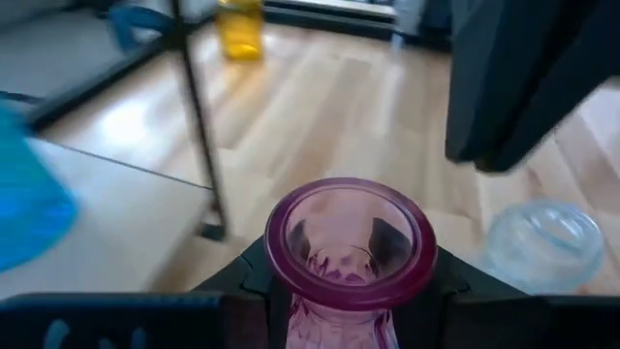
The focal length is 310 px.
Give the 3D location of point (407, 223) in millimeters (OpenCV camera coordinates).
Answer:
(25, 12, 83)

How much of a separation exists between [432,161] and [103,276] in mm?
272

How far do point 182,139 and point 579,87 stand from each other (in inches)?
12.15

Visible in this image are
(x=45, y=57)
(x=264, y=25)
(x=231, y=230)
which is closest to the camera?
(x=231, y=230)

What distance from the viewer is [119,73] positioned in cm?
38.3

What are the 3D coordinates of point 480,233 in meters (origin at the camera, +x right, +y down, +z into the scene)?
(0.130, 0.043, 0.243)

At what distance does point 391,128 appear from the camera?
33.7 cm

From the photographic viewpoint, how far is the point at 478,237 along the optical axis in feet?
0.79

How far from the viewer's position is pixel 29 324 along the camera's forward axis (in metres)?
0.04

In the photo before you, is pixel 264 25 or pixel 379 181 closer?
pixel 379 181

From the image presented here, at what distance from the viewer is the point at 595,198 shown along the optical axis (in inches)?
10.81

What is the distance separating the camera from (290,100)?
1.213 ft

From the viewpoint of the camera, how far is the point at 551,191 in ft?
0.91

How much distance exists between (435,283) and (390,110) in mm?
321

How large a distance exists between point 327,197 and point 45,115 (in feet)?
1.16

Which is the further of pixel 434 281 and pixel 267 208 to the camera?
pixel 267 208

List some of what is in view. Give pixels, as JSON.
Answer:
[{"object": "pink glass vase", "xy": [351, 243]}]

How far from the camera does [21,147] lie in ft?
0.51
